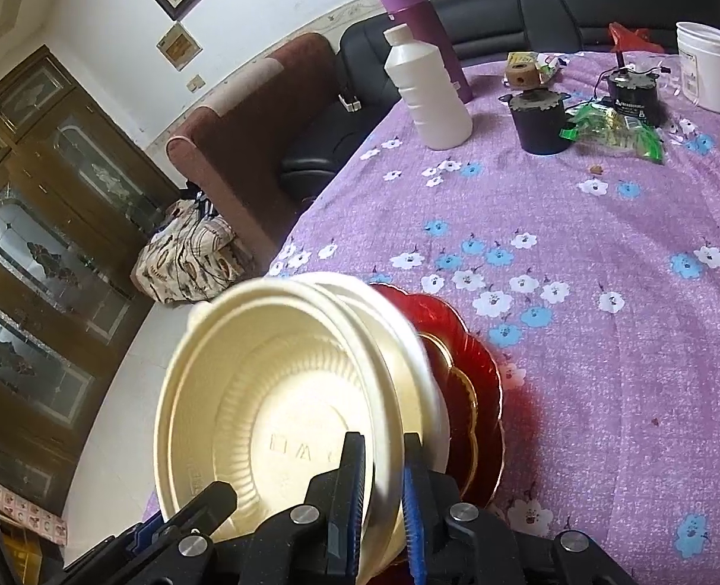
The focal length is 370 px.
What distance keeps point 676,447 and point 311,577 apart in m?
0.19

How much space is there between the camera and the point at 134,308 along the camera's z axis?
8.815 feet

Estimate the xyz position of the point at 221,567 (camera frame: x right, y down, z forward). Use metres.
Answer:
(-0.031, 0.057, 0.058)

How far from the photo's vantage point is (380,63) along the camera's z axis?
134.8 cm

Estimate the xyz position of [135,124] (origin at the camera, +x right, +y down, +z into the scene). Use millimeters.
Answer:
(-1957, -1554, 2536)

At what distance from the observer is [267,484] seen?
162 millimetres

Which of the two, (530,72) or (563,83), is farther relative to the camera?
(563,83)

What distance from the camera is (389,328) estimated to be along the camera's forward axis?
5.22 inches

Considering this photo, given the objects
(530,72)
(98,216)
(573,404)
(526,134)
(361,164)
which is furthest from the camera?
(98,216)

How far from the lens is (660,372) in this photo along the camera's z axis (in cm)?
15.4

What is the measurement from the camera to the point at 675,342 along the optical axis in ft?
0.52

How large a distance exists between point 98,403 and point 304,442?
308.8 cm

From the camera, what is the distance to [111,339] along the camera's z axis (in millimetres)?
2493

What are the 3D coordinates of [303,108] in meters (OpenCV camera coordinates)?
(-0.249, -0.818, 1.455)

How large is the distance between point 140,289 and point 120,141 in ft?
4.59

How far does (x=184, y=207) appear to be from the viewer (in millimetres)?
2388

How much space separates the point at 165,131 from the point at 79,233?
1.07 metres

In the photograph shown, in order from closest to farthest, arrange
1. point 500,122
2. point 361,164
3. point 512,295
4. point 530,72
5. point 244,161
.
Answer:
point 512,295, point 530,72, point 500,122, point 361,164, point 244,161

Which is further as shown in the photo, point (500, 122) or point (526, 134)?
point (500, 122)

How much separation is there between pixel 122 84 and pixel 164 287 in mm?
1804

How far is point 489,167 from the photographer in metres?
0.35

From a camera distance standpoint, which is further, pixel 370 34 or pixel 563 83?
pixel 370 34

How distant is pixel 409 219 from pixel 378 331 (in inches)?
9.04
